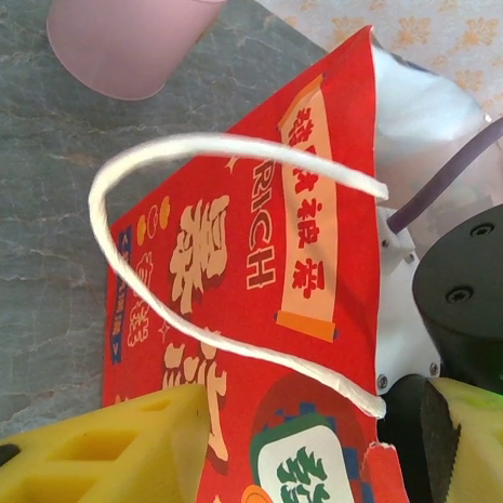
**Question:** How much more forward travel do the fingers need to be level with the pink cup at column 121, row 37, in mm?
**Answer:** 284

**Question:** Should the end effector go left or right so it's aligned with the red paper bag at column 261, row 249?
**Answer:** left

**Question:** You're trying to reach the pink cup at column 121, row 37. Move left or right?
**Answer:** left

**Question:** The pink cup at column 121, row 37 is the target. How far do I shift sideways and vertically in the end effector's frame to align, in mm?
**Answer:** 148 left and 74 up

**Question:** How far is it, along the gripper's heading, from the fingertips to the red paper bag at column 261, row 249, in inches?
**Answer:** 3.2

